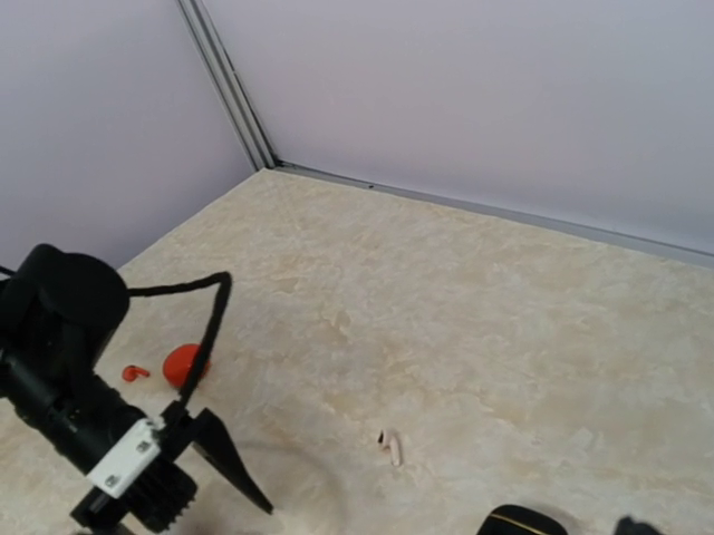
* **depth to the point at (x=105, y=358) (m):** 0.648
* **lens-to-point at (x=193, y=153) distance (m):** 0.933
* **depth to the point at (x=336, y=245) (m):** 0.674
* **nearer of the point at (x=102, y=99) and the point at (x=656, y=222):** point at (x=656, y=222)
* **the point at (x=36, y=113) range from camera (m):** 0.751
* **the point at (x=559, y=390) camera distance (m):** 0.401
